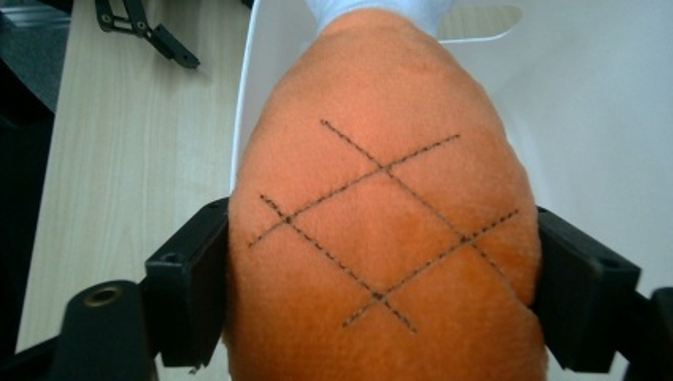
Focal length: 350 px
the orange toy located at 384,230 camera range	3 in
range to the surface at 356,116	3 in
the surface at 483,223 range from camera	3 in
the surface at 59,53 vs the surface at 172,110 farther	The surface at 59,53
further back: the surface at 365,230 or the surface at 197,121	The surface at 197,121
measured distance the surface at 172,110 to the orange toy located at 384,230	11 in
